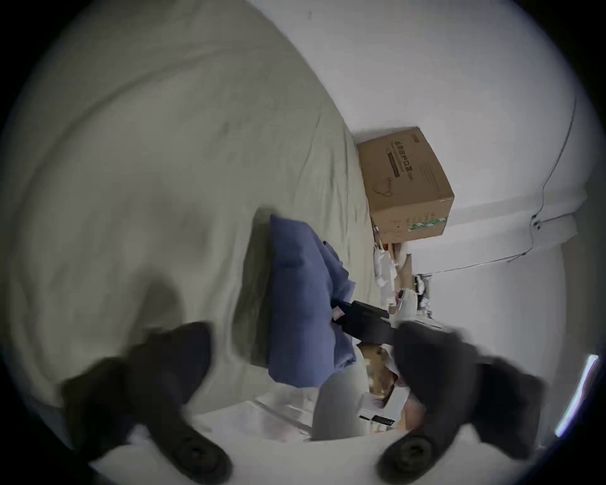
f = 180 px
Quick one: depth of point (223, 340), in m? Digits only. 0.129
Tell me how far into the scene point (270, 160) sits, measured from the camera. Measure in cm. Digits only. 21.9
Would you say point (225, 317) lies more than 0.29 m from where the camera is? Nope.
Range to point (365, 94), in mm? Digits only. 773
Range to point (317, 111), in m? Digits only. 0.453
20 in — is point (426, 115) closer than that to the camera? Nope.
